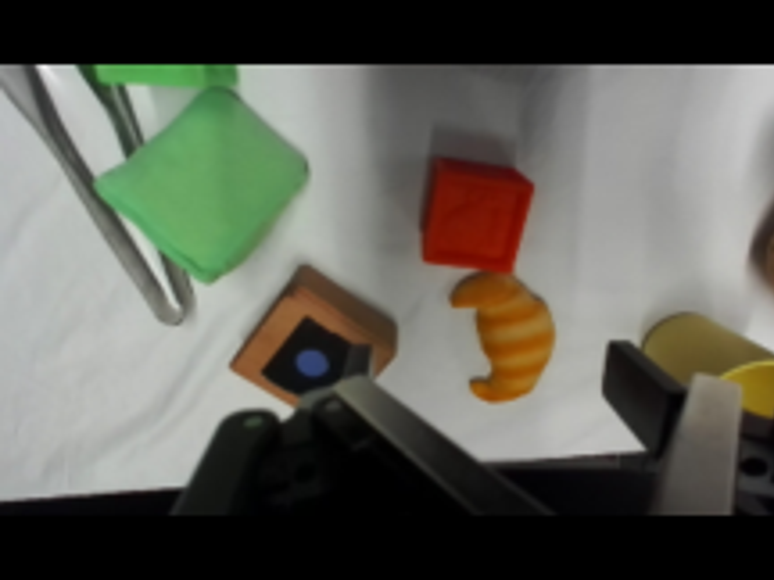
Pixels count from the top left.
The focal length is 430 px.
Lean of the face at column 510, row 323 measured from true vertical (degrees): 78°
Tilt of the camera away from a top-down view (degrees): 23°
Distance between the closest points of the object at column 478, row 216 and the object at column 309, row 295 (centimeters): 6.6 cm
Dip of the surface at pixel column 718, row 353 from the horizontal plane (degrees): 89°
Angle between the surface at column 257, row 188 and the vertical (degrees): 49°
